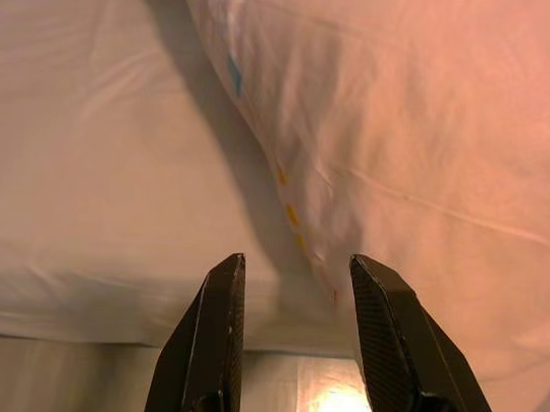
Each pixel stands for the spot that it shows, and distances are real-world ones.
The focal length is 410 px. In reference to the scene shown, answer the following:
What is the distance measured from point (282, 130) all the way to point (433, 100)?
0.282ft

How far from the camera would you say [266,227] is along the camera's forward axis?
0.339m

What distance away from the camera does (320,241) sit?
0.241 meters

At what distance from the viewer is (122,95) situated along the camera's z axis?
0.397 m

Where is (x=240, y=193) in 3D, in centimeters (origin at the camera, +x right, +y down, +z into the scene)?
(-2.9, -1.0, 35.0)

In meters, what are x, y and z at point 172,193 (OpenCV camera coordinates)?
(-0.089, -0.010, 0.358)

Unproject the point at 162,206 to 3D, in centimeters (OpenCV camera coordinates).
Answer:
(-9.7, 0.1, 35.5)

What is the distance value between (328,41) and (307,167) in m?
0.070

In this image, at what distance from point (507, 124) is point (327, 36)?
0.104m

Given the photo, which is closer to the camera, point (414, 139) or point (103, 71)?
point (414, 139)

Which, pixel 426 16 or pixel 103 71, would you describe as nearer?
pixel 426 16

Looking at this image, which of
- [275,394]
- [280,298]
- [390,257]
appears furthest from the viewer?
[275,394]

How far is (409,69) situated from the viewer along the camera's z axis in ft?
0.712

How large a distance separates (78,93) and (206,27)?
17.4cm

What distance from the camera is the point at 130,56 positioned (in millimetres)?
413

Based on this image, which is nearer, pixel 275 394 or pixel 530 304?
pixel 530 304

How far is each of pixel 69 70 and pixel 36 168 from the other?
109mm

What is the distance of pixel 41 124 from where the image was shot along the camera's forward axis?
1.282ft

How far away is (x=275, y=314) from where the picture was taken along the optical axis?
352 millimetres

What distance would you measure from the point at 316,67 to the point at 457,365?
7.53 inches

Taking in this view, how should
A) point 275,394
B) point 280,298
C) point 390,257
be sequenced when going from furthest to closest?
point 275,394, point 280,298, point 390,257

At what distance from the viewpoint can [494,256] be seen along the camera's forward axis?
0.702 feet

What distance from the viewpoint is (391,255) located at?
8.34 inches
